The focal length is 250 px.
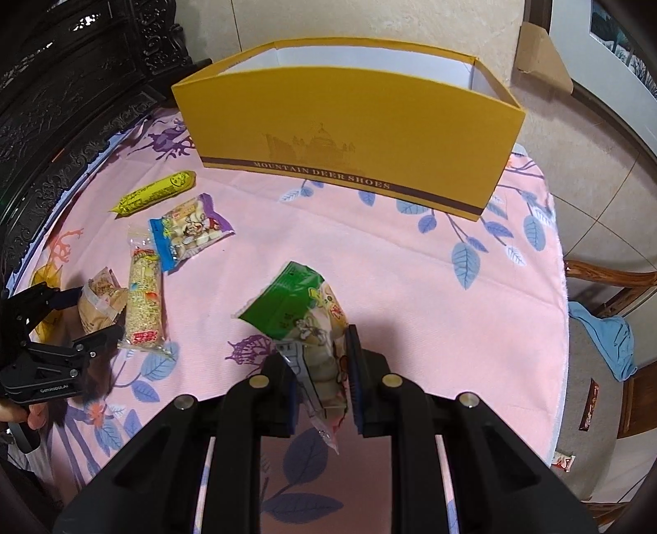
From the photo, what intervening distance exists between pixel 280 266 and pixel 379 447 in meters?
0.148

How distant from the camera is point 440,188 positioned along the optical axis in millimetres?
197

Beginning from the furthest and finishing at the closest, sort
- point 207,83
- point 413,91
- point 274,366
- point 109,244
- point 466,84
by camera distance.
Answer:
point 466,84 → point 109,244 → point 207,83 → point 413,91 → point 274,366

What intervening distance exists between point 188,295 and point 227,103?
7.00 inches

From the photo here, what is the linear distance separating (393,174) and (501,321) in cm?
15.0

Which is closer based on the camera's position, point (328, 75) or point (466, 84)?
point (328, 75)

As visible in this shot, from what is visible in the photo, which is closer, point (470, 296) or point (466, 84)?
point (470, 296)

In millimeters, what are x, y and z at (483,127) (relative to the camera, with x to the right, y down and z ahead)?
(108, -98, 133)

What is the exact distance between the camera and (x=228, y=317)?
0.175 metres

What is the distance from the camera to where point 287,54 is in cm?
30.6

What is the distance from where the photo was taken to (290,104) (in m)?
0.175

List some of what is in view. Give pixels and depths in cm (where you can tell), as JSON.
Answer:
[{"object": "yellow box", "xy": [349, 135], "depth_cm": 18.6}, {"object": "green packet", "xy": [304, 325]}]

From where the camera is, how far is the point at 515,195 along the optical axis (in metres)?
0.227

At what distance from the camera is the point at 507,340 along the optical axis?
148 millimetres

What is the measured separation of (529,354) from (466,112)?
181 mm

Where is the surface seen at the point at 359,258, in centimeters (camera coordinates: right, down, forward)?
(2.4, -0.7, 19.5)

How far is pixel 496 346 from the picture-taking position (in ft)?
0.484

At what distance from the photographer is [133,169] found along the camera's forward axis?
0.315 m
